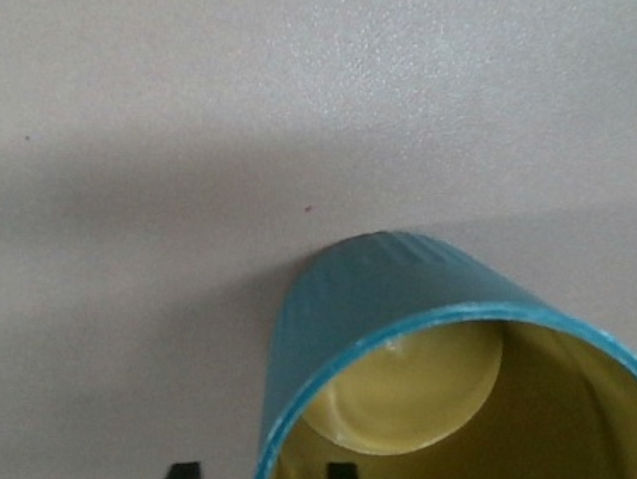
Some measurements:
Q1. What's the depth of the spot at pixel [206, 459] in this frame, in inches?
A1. 8.5

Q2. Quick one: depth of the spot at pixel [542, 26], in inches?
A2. 7.7

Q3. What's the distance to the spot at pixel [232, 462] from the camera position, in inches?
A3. 8.5

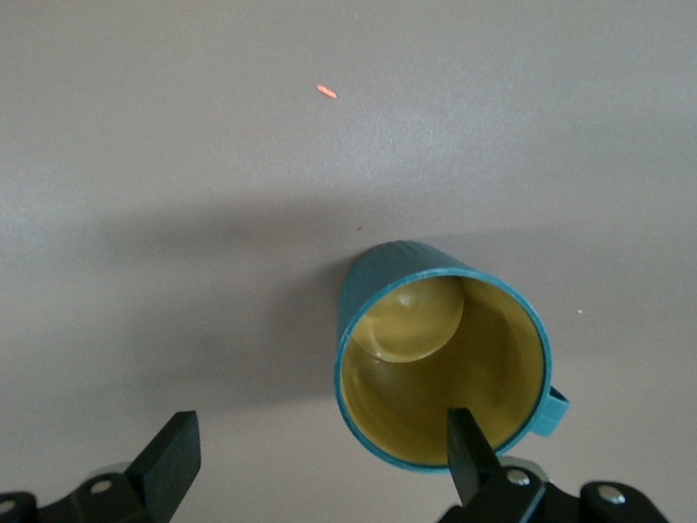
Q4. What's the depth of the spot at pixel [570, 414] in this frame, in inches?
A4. 10.5

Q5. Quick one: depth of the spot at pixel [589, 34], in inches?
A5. 8.8

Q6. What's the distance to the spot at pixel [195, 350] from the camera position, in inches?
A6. 9.9

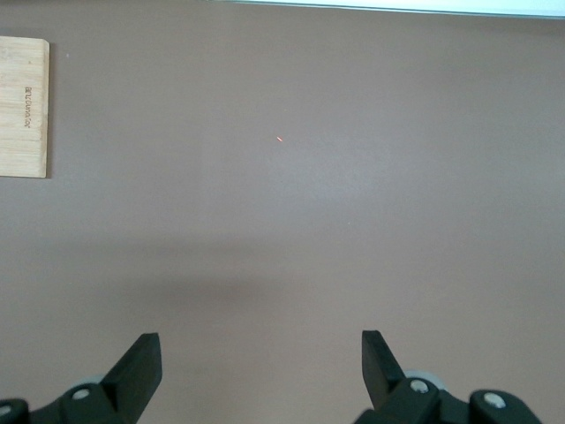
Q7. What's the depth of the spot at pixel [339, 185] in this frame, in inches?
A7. 24.3

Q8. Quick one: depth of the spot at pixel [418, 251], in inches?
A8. 24.6

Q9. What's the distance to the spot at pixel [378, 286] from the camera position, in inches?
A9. 24.6

